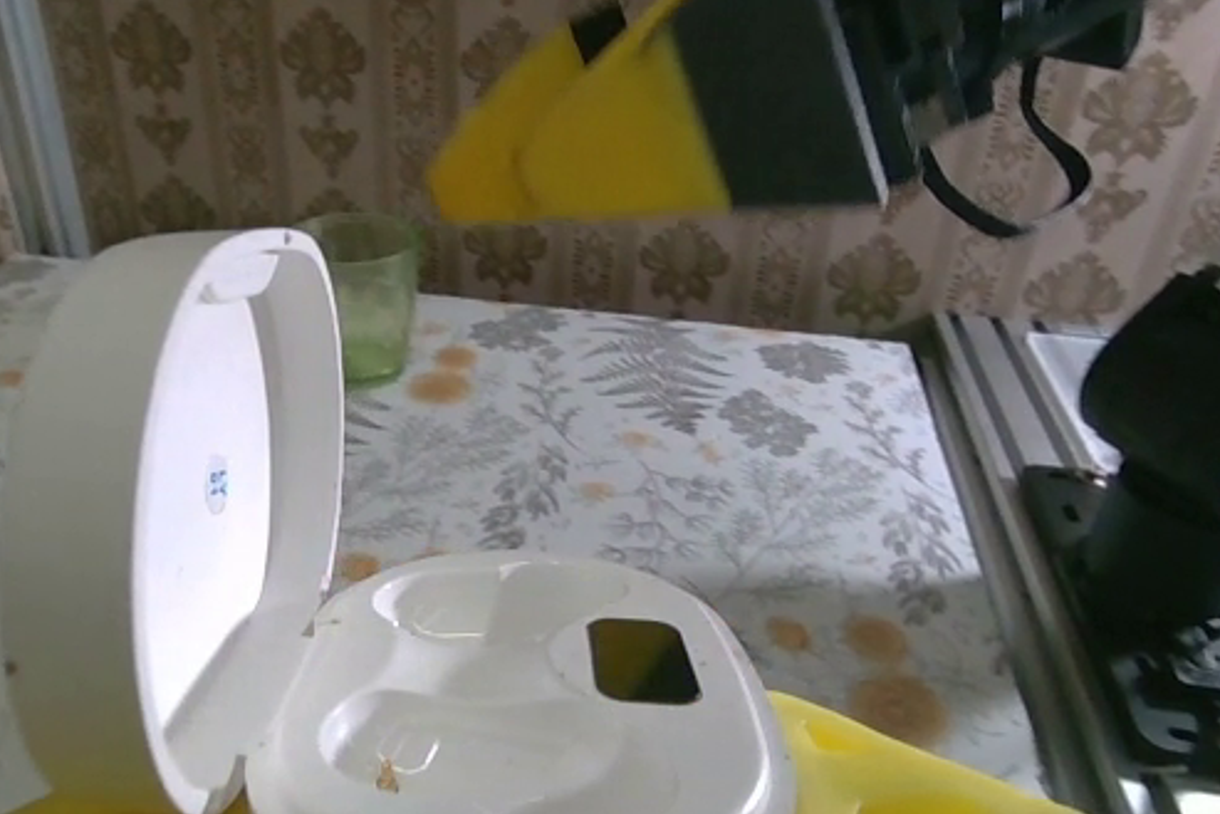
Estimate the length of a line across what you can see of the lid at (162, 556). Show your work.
Actual span ≈ 3.6 cm
Endpoints: (125, 800), (212, 232)
Apparent span = √((212 - 125)² + (800 - 232)²) = 575 px
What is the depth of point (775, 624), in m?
0.438
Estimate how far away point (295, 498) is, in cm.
10.2
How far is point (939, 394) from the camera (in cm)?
62.9
